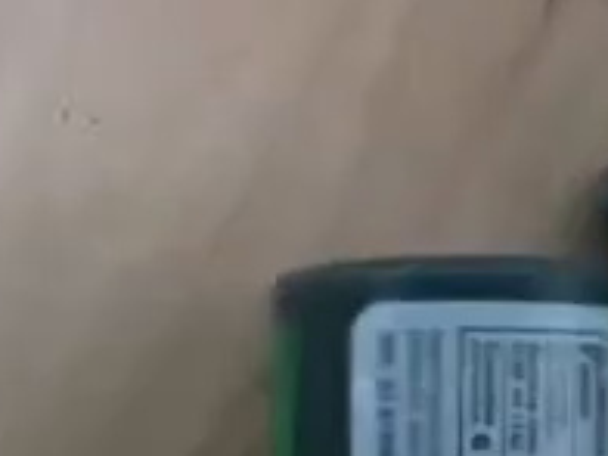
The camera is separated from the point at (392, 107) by 11.7 cm.
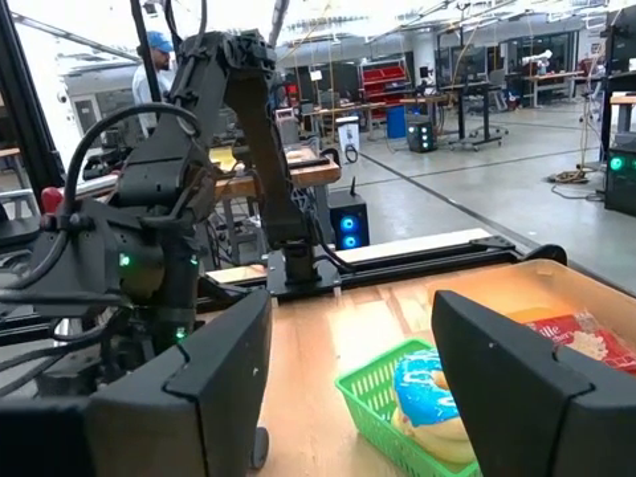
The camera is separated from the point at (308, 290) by 70.5 cm.
